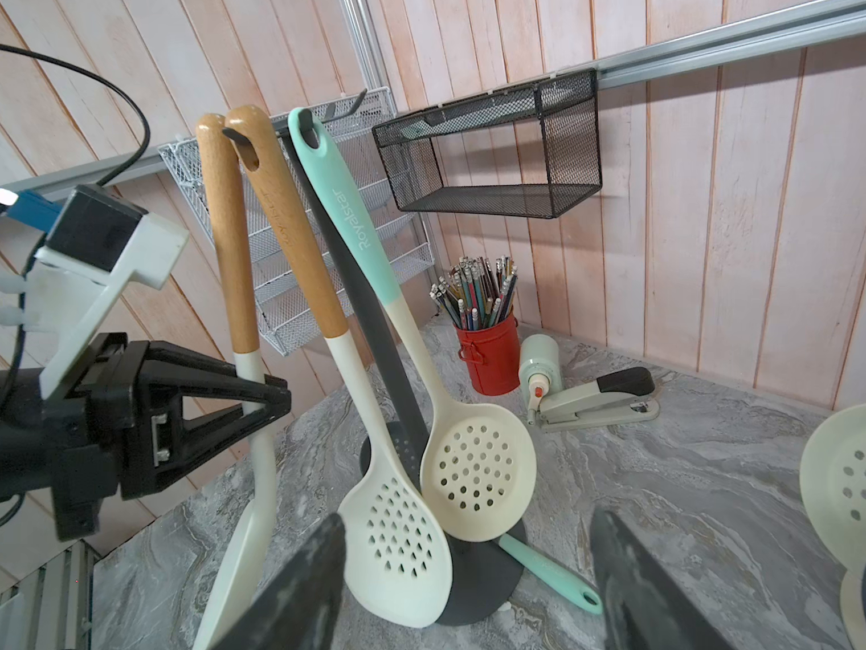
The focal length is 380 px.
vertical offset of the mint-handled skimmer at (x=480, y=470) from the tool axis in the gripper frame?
down 17.1 cm

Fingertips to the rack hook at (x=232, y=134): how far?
20.7 cm

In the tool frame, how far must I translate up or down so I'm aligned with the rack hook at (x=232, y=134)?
up 7.8 cm

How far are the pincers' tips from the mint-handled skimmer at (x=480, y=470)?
24.6 cm

